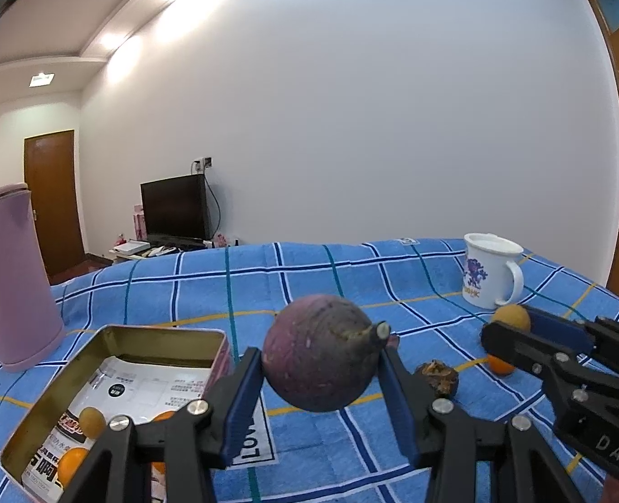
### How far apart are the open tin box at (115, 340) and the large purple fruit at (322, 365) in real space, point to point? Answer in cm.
25.9

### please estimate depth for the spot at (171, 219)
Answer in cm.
184.1

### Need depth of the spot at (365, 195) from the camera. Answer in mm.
1350

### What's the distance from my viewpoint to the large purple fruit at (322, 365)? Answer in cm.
9.2

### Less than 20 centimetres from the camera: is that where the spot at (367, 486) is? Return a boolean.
true

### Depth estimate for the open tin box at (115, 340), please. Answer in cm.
23.2

